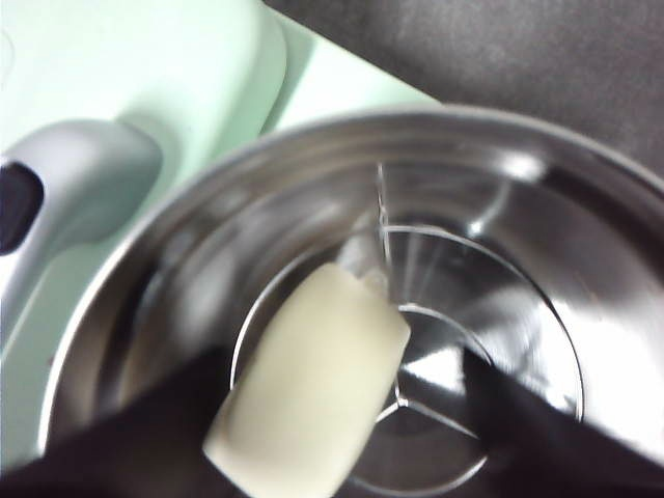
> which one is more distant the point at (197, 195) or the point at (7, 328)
The point at (7, 328).
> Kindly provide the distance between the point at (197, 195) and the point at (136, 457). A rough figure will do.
Around 5 centimetres.
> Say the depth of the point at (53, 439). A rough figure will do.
Around 10 centimetres.
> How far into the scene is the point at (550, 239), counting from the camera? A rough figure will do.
Around 12 centimetres.
